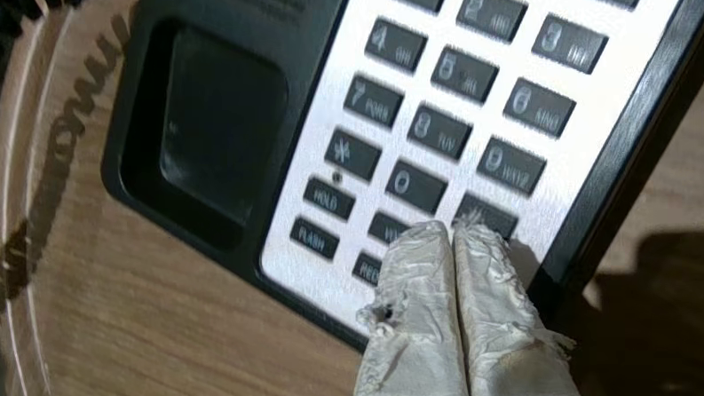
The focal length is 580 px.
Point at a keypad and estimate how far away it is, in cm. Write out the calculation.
Location: (442, 122)
Edge pixels: (413, 120), (464, 143)
Apparent size = √((464 - 413)² + (143 - 120)²) = 56 px
Actual size ≈ 1.4 cm
Distance from the camera = focal length × actual size / apparent size = 580 × 1.4 / 56 = 14.5 cm
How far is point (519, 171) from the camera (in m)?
0.14
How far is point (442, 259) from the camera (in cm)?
10.6
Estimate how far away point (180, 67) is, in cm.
17.8
